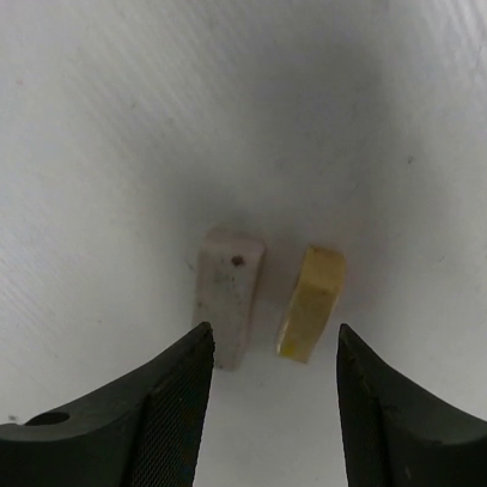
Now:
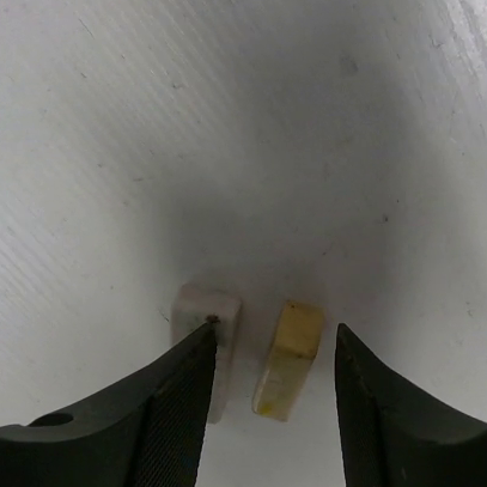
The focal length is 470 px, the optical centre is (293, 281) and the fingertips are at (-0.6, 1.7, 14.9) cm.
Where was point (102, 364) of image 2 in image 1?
[124, 316]
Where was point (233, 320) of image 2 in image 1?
[257, 263]
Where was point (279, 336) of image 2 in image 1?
[303, 277]
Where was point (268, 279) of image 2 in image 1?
[293, 222]
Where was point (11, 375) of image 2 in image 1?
[30, 328]
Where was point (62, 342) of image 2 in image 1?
[85, 294]
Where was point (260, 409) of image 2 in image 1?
[282, 351]
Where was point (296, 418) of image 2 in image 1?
[318, 358]
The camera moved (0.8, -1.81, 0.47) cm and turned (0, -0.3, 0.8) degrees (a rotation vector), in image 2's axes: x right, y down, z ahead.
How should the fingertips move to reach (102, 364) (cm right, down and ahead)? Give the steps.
Match in image 1: (124, 316)
Lens distortion: small
With the camera's turn undone = (124, 316) rotated by (0, 0.3, -0.8) degrees = (127, 318)
Parallax in y = 318 - 364 = -46 px
Pixels from centre = 318 - 281 = 37 px
Depth = (focal length * move down - pixels from centre * move ahead) / parallax = (470 * (-1.81) - 37 * 0.47) / (-46) = (-850.7 - 17.39) / (-46) = -868.09 / (-46) = 18.9 cm
Right of the camera = (x - centre x) * depth / focal length = (102 - 293) * 18.9 / 470 = -7.7 cm
Down from the camera = (y - centre y) * depth / focal length = (364 - 281) * 18.9 / 470 = 3.3 cm
From the fingertips = (right, down, depth) - fingertips = (-7.7, 3.3, 18.9) - (-0.6, 1.7, 14.9) = (-7.1, 1.6, 4.0) cm
Would closing now pinch that exact spot? no
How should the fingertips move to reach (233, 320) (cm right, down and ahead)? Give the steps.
Match in image 1: (257, 263)
Lens distortion: small
With the camera's turn undone = (257, 263) rotated by (0, 0.3, -0.8) degrees = (259, 263)
Parallax in y = 263 - 320 = -57 px
Pixels from centre = 263 - 281 = -18 px
Depth = (focal length * move down - pixels from centre * move ahead) / parallax = (470 * (-1.81) - (-18) * 0.47) / (-57) = (-850.7 - (-8.46)) / (-57) = -842.24 / (-57) = 14.8 cm
Right of the camera = (x - centre x) * depth / focal length = (233 - 293) * 14.8 / 470 = -1.9 cm
Down from the camera = (y - centre y) * depth / focal length = (320 - 281) * 14.8 / 470 = 1.2 cm
From the fingertips = (right, down, depth) - fingertips = (-1.9, 1.2, 14.8) - (-0.6, 1.7, 14.9) = (-1.3, -0.5, -0.1) cm
Would closing now pinch that exact spot? yes
